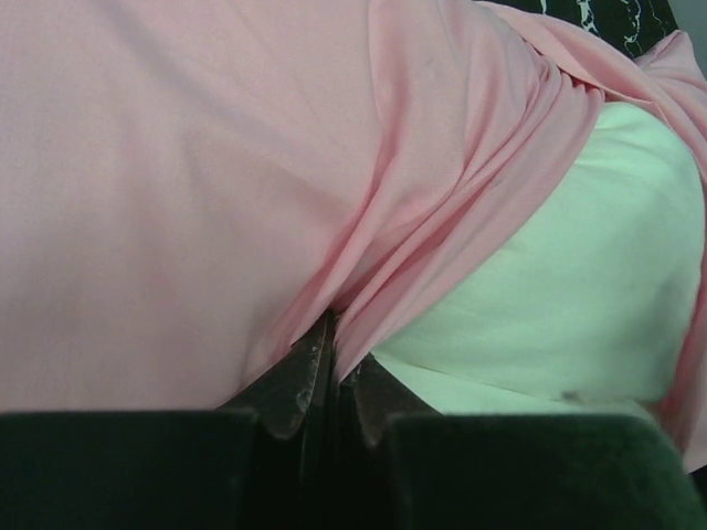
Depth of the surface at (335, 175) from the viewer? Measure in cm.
around 16.2 cm

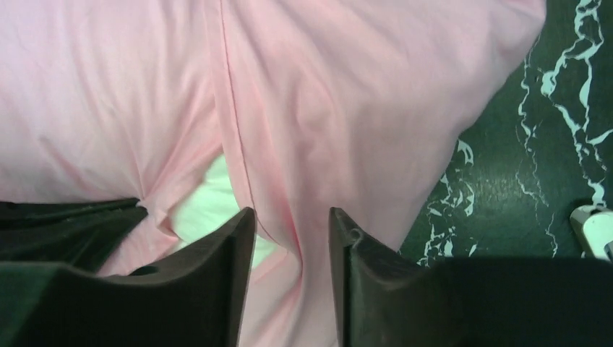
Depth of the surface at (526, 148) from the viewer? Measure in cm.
around 29.4 cm

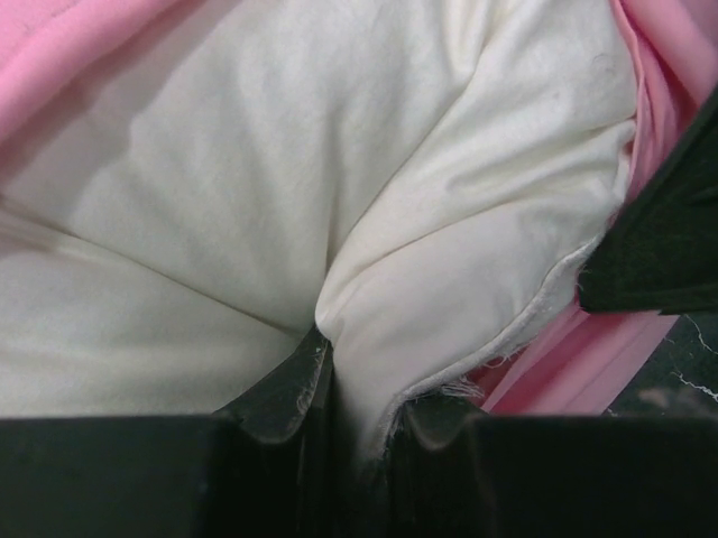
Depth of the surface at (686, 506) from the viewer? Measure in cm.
around 2.9 cm

